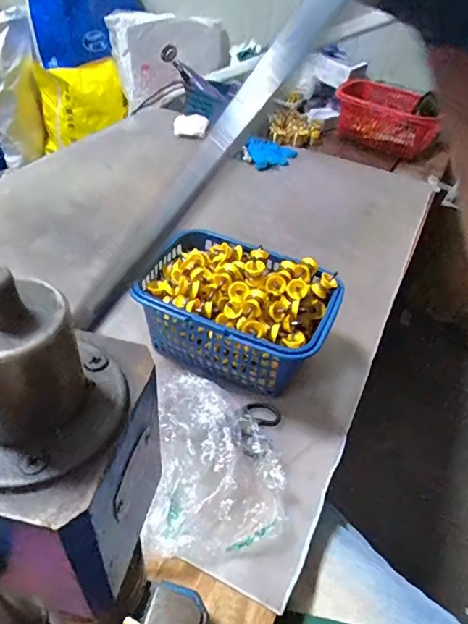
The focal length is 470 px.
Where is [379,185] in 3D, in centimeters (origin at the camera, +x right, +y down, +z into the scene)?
(31.3, -27.1, 100.7)

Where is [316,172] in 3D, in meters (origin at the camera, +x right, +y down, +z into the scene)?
(0.190, -0.321, 1.086)

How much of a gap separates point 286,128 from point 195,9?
0.68m

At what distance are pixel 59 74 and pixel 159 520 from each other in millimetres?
1397

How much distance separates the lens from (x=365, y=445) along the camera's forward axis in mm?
1280

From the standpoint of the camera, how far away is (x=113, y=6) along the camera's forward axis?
4.525 feet

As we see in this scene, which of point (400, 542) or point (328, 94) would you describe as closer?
point (400, 542)

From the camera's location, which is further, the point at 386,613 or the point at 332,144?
the point at 332,144

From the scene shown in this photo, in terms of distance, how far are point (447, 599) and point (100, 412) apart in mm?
1225

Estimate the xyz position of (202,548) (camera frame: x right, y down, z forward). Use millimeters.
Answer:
(-30, 225, 453)

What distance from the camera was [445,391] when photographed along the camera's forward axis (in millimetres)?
1224

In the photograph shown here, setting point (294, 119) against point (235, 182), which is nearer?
point (235, 182)

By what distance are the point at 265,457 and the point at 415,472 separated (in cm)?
88.1

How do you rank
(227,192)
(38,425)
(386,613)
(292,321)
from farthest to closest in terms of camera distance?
(227,192), (292,321), (386,613), (38,425)

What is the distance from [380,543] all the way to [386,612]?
31.04 inches

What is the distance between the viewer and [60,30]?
4.508ft

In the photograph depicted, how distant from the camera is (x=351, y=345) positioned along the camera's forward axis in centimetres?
71.8

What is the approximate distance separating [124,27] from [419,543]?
158.8 cm

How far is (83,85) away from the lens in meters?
1.46

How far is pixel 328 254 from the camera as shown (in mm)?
923

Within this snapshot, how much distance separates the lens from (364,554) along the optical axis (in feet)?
1.73

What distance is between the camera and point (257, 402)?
1.934 ft

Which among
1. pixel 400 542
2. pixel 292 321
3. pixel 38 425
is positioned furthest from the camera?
pixel 400 542
